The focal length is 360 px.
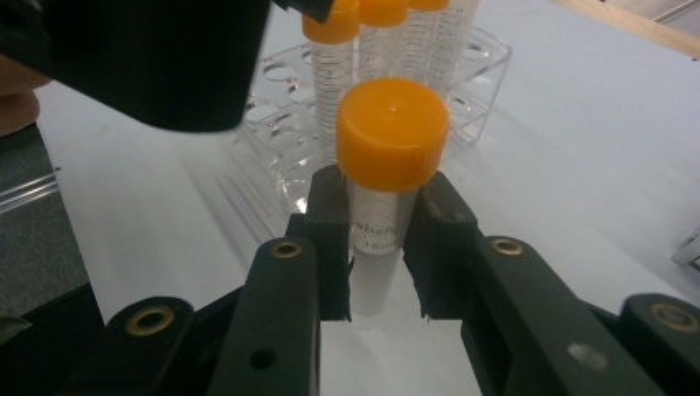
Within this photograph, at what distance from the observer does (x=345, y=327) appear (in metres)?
0.175

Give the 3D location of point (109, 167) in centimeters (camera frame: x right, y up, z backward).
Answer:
(-16.1, 2.0, -24.0)

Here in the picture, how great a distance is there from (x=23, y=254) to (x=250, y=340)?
127.2 centimetres

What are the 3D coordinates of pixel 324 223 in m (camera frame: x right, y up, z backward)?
(-0.005, -0.005, -0.070)

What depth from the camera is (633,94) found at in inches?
11.60

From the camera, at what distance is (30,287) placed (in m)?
0.907

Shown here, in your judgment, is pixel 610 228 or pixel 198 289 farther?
pixel 610 228

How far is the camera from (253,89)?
179 millimetres

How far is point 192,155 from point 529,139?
240mm

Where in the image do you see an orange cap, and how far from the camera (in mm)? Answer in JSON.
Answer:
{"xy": [393, 131], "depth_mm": 56}

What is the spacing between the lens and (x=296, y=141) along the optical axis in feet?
0.517

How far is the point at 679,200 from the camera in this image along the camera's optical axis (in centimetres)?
22.6

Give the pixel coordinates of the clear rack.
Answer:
[273, 106]

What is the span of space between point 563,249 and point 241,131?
0.185 m

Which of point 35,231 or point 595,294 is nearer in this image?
point 595,294

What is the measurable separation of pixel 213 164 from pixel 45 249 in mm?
1055

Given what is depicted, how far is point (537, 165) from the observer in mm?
244

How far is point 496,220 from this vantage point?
0.706 ft

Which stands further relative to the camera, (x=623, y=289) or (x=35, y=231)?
(x=35, y=231)
